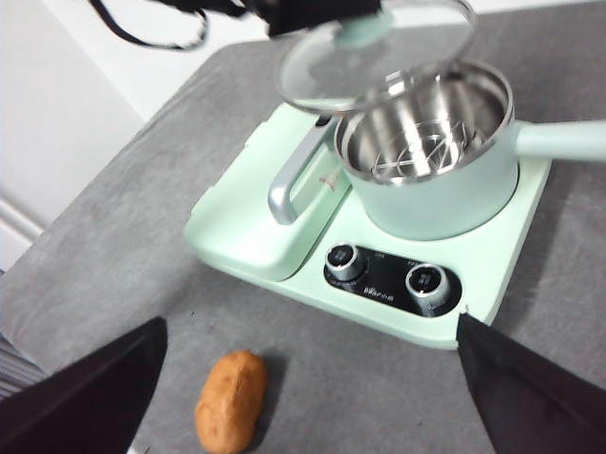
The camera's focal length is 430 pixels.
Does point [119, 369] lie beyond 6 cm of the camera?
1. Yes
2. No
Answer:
1. Yes
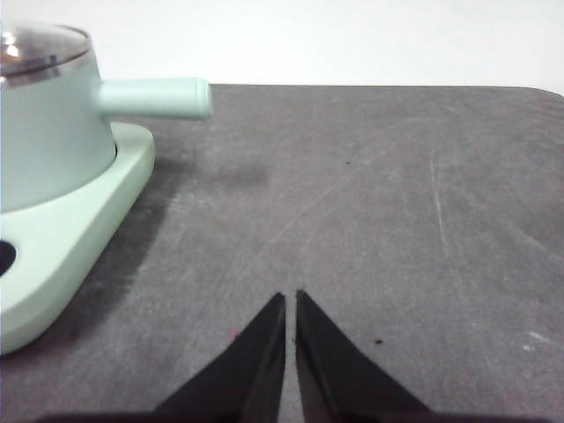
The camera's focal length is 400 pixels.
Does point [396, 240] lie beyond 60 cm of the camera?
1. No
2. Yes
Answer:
1. No
